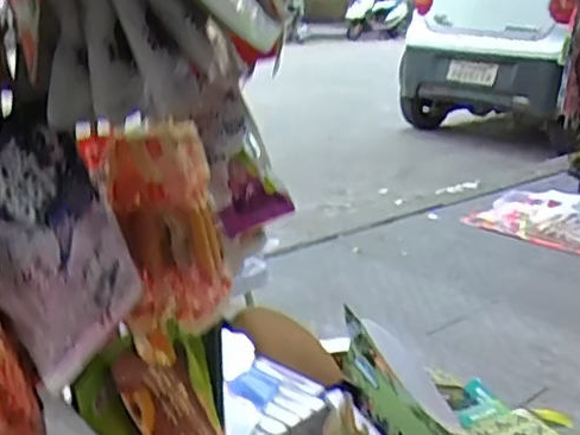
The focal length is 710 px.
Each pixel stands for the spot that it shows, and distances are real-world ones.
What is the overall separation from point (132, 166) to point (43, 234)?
0.108m

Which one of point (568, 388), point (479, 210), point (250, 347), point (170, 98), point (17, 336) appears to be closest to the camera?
point (17, 336)

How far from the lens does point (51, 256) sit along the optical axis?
414 mm

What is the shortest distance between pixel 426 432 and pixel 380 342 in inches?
5.06

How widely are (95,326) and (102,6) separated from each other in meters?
0.199

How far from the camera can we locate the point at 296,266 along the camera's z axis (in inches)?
75.73

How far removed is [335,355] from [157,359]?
56.5 cm

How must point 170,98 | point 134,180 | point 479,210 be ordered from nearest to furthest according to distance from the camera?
point 170,98 < point 134,180 < point 479,210

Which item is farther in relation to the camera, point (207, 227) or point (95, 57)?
point (207, 227)

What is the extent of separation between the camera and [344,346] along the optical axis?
116.3cm

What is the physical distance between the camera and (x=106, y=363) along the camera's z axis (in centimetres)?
55.7

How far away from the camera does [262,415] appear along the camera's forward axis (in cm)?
97.1

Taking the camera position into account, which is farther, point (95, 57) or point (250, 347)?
point (250, 347)

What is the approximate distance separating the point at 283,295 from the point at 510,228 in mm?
1066

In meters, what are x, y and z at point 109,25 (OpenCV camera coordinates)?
(-0.110, -0.117, 0.431)

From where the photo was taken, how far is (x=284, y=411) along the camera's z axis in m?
1.025

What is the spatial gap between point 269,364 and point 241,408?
157mm

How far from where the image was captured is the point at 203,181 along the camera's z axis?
1.818 ft

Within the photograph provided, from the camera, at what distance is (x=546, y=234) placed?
2.578m

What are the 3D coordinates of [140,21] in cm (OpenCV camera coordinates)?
(-9.2, -12.0, 43.5)

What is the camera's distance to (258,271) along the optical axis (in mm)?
1307

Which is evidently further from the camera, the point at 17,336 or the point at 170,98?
the point at 170,98

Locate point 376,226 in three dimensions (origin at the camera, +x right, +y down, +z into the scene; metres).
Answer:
(0.301, 0.031, 2.479)
